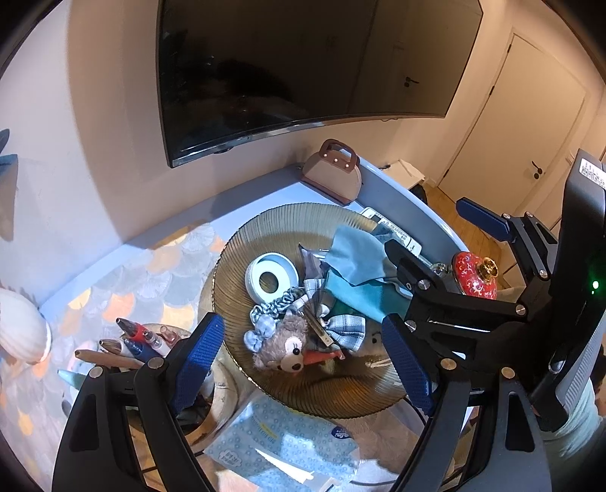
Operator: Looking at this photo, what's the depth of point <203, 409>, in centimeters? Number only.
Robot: 11.7
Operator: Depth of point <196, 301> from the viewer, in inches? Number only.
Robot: 10.4
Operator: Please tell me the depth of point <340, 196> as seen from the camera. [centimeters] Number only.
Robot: 41.7
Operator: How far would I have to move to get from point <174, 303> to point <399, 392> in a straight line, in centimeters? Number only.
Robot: 27.8
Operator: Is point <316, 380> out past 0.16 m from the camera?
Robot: yes
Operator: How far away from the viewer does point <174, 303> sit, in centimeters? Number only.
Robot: 25.7
